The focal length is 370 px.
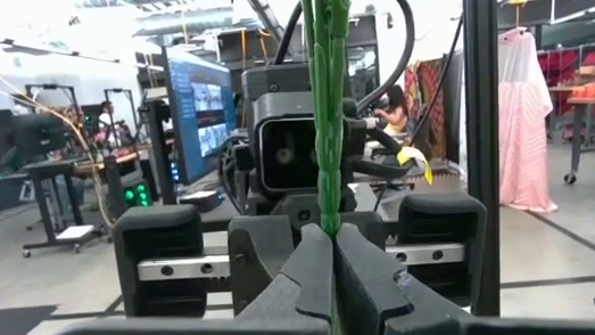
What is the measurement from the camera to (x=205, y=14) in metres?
5.05

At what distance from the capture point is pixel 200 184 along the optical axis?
1.25 meters

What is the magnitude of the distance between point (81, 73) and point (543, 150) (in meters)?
5.66

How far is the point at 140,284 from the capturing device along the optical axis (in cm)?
18.1

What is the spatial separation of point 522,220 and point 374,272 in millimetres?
3825

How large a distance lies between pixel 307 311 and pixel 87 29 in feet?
19.35

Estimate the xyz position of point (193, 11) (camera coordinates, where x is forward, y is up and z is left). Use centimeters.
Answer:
(502.6, 207.6, 138.9)

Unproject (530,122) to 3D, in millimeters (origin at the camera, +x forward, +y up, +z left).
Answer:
(3453, 418, -2186)

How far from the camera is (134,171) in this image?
484.9cm

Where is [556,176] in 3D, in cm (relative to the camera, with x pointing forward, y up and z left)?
(445.5, -10.7, -316.3)

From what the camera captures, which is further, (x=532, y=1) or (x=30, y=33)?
(x=532, y=1)

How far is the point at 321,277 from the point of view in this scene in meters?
0.07

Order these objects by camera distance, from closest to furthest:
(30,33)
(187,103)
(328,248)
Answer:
(328,248) < (187,103) < (30,33)

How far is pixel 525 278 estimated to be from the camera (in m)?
2.37

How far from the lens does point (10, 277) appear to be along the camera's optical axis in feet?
10.92

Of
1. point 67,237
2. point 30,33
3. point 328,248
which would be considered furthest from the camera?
point 30,33

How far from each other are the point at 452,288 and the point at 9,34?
606.5 cm

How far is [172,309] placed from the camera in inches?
7.69

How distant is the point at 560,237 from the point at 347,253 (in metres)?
3.52

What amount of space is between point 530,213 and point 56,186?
491.4 centimetres

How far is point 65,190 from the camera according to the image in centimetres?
420.4

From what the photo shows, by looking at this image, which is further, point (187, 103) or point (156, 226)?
point (187, 103)

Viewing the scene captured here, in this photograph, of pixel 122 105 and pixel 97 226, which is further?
pixel 122 105
